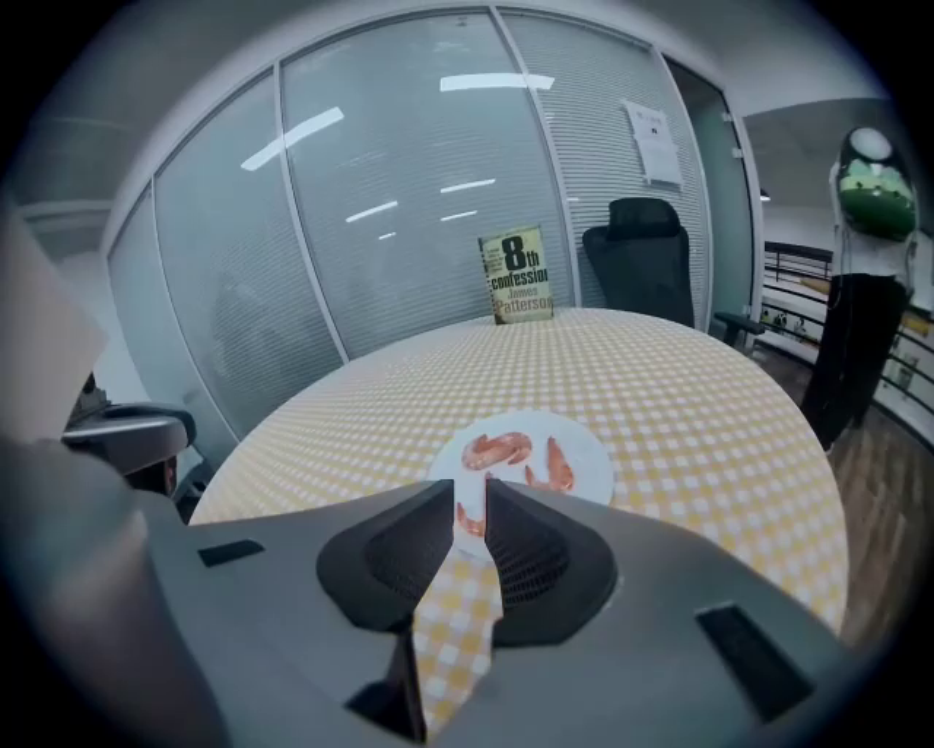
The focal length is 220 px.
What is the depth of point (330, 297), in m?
0.823
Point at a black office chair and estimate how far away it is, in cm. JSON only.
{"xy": [638, 252], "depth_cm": 72.5}
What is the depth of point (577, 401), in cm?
24.7
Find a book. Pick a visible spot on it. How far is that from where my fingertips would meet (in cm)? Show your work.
Where the fingertips would meet: at (454, 474), depth ~ 10.7 cm
Book: at (515, 275), depth ~ 56.3 cm
Forward = object depth - fingertip depth = 56.3 - 10.7 = 45.6 cm
Right of the fingertips ~ 13.7 cm
Down from the fingertips ~ -31.0 cm
Total distance = sqrt(forward**2 + right**2 + down**2) = sqrt(45.6**2 + 13.7**2 + (-31.0)**2) = 56.8 cm
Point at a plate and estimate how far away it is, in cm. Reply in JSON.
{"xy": [588, 471], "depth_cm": 15.4}
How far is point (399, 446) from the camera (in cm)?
25.3
